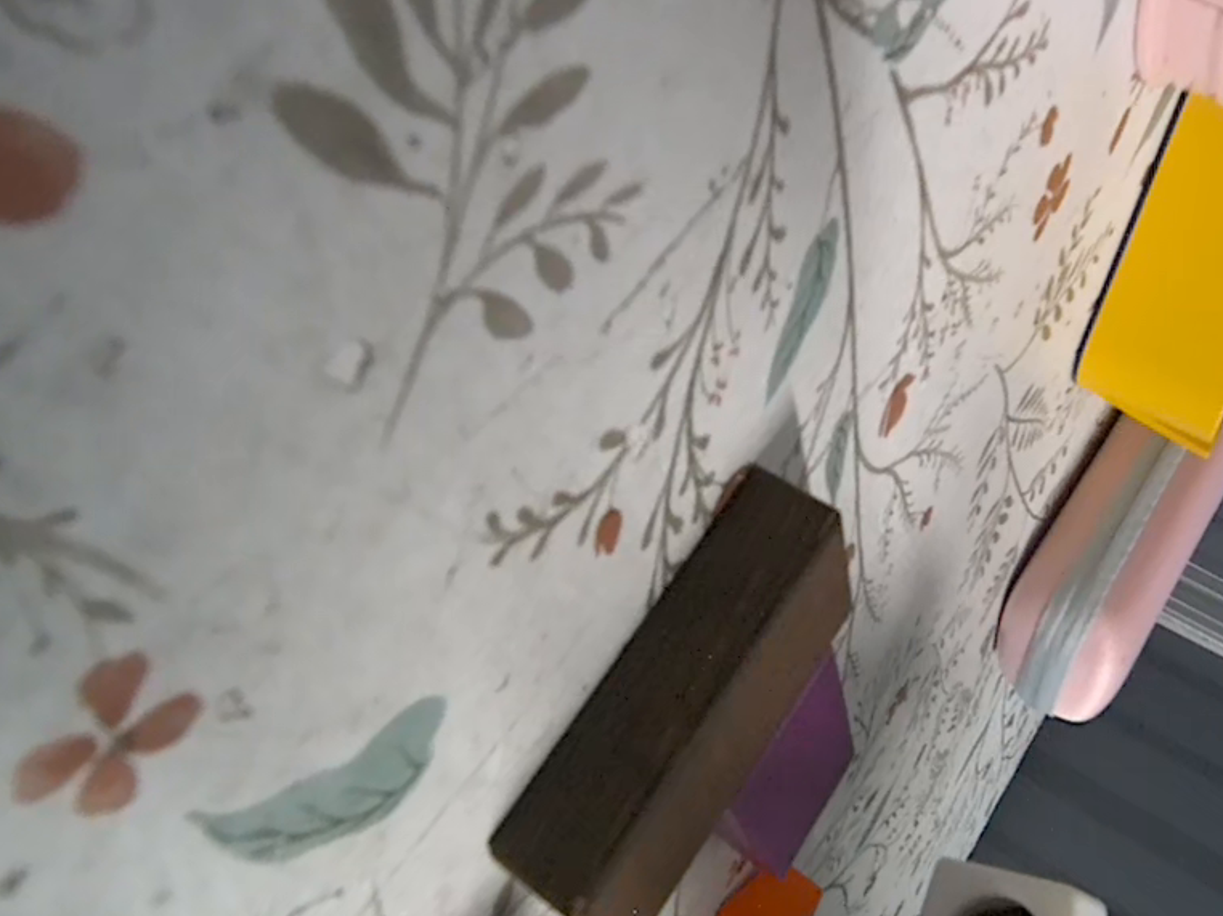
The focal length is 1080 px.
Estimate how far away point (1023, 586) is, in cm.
38.1
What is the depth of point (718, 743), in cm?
14.2
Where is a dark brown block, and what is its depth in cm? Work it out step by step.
Pixel: (652, 759)
Edge pixels: (552, 905), (831, 509)
Apparent span = sqrt((831 - 552)**2 + (905 - 509)**2) = 484 px
Physical span ~ 5.8 cm
Distance from the camera = focal length * physical span / apparent span = 1080 * 5.8 / 484 = 12.9 cm
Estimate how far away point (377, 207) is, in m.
0.076
